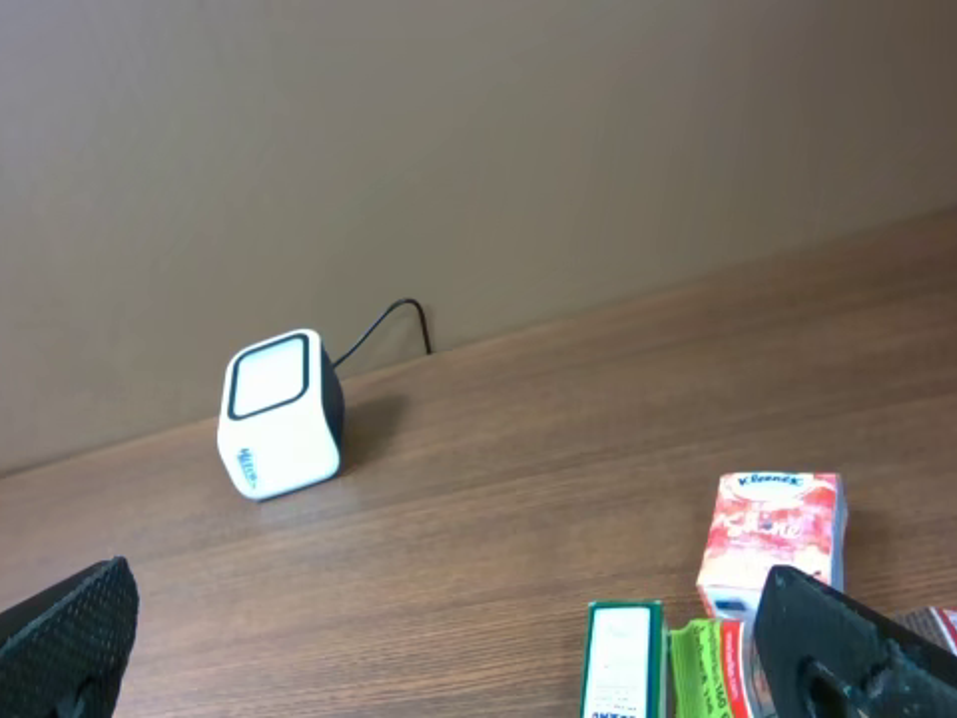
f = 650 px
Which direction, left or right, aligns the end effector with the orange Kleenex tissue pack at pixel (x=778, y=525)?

right

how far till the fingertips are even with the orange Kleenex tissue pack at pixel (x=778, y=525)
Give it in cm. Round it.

15

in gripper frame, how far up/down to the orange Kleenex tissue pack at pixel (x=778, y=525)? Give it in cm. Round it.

11 down

